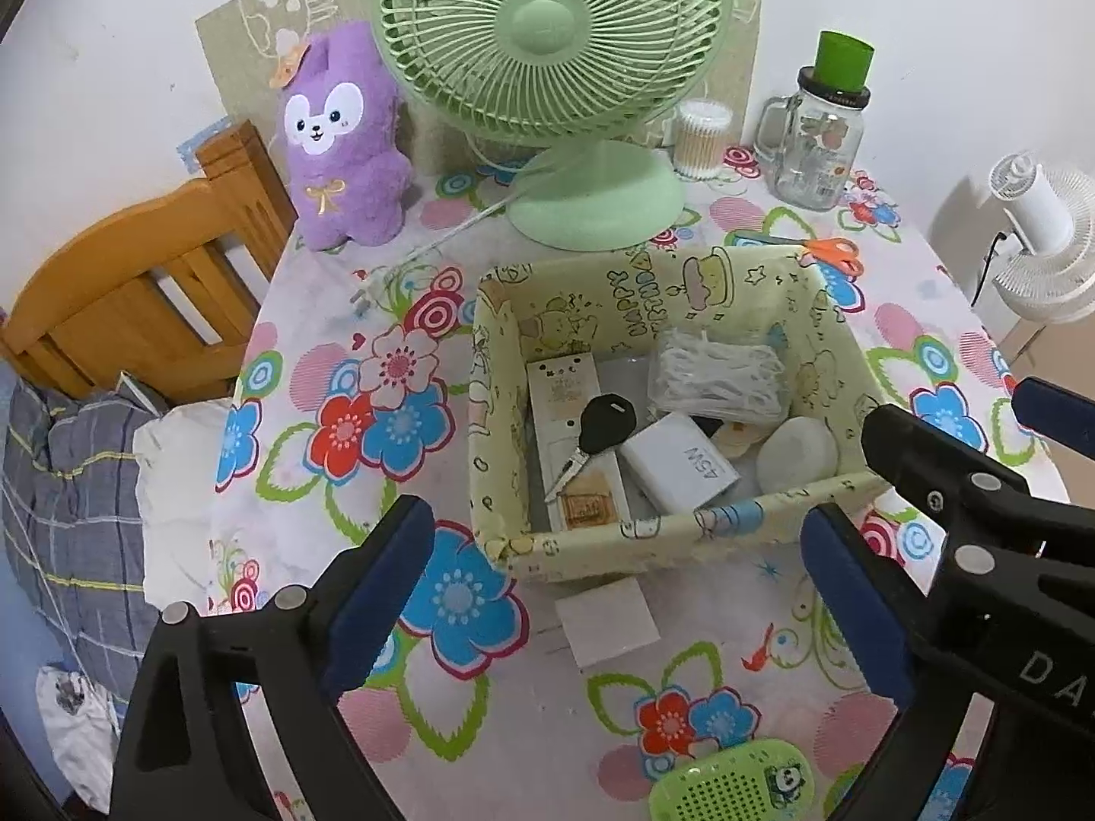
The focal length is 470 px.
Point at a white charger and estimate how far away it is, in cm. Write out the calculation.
Pixel: (681, 461)
Edges: (643, 492), (711, 440)
Apparent size = sqrt((711 - 643)^2 + (492 - 440)^2) = 86 px
Real size ≈ 4.8 cm
Depth = focal length * real size / apparent size = 470 * 4.8 / 86 = 26.2 cm
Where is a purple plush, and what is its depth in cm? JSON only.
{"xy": [342, 141], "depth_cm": 33.0}
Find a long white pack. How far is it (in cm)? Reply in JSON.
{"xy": [567, 438], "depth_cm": 27.1}
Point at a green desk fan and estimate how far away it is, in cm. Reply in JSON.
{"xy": [555, 27], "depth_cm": 20.1}
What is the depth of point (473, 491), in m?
0.18
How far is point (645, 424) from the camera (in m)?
0.29
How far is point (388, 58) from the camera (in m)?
0.23
